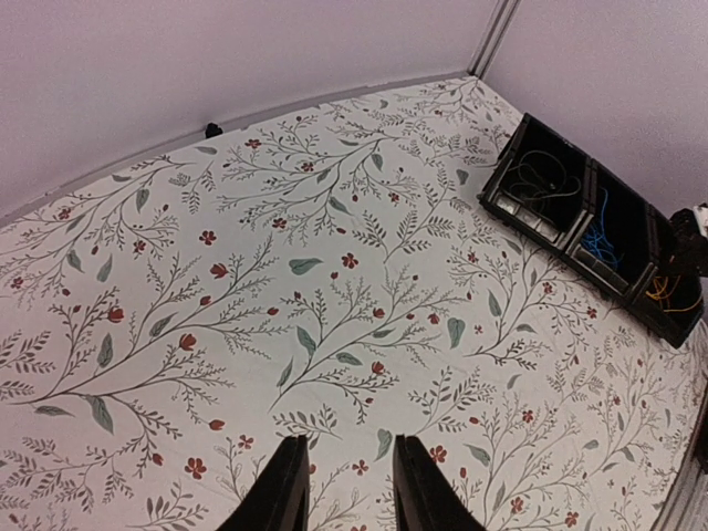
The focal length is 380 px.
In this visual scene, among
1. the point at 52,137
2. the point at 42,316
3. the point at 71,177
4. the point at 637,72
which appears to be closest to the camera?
the point at 42,316

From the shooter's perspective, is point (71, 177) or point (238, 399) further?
point (71, 177)

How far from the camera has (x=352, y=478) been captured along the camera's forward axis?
0.867 ft

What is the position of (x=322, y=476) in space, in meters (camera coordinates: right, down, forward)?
(-0.022, 0.168, 0.261)

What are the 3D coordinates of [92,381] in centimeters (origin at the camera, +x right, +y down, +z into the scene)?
(-21.6, 10.1, 25.5)

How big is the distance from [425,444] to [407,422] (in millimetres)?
25

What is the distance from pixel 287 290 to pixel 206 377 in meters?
0.108

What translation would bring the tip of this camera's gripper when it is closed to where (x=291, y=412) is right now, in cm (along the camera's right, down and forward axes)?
(-4.8, 7.0, 19.0)

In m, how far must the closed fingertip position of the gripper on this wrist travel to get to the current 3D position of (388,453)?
0.217

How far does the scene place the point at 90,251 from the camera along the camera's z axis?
0.314 meters

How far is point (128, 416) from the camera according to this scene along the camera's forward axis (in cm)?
24.9

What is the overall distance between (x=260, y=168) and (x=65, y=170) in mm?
243

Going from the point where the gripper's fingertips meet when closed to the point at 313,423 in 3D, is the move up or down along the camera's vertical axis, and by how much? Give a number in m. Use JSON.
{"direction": "down", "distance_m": 0.079}

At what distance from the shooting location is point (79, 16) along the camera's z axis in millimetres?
235

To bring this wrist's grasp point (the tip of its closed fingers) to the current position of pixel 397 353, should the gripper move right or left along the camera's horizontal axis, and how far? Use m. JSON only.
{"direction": "right", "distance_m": 0.042}

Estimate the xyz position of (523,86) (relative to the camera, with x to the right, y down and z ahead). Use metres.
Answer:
(0.352, -0.353, 0.657)

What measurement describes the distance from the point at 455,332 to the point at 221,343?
0.217 m

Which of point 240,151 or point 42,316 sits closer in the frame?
point 42,316

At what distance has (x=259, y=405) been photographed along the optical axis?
0.924 feet

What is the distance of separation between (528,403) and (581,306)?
16.1 cm

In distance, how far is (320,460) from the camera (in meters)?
0.267

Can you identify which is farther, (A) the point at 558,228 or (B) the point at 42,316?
(A) the point at 558,228

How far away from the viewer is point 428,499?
0.062 metres

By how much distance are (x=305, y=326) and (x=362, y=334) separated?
0.051 meters

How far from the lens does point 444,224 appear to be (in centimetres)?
42.7

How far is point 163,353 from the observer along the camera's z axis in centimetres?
28.4

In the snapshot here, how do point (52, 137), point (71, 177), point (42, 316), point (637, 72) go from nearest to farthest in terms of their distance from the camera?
point (42, 316)
point (52, 137)
point (71, 177)
point (637, 72)
